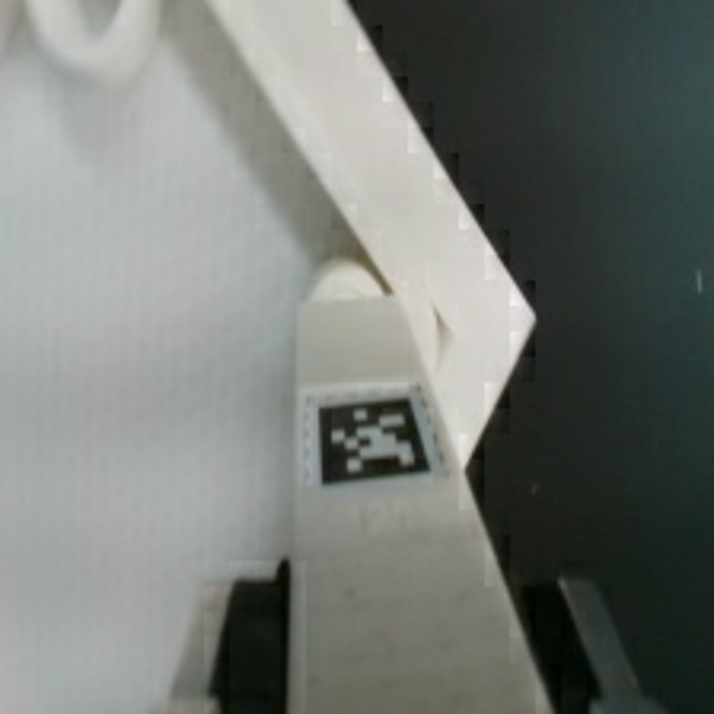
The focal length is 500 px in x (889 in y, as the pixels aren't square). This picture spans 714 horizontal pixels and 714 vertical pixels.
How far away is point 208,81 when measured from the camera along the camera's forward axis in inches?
6.95

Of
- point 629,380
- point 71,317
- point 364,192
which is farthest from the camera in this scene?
point 629,380

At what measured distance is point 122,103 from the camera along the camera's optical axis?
0.175 metres

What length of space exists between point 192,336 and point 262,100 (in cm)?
5.5

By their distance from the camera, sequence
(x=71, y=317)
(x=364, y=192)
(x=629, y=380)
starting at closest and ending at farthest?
(x=364, y=192)
(x=71, y=317)
(x=629, y=380)

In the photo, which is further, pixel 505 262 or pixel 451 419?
pixel 505 262

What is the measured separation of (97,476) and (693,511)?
0.791 ft

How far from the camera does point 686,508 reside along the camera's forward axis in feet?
0.703

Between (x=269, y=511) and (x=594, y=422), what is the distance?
0.132 metres

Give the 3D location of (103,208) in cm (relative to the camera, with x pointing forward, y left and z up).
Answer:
(17.8, 9.1, 2.8)

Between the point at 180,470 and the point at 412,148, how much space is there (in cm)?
10.9

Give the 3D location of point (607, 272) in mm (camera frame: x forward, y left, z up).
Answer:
(200, -97, 18)

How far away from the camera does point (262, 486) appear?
0.194m

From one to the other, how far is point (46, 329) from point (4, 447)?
0.097 ft

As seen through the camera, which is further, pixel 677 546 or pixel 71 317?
pixel 677 546

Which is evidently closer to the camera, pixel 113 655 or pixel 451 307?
pixel 451 307

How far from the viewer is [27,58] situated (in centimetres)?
17.0

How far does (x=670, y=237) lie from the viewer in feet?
0.659

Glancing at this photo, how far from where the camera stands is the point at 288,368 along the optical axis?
19.0 centimetres

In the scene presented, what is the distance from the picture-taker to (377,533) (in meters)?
0.079

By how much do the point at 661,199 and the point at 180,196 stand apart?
0.184 meters

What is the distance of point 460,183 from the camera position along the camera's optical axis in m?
0.191

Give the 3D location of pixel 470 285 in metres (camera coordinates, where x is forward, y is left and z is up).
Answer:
(0.167, -0.036, 0.012)
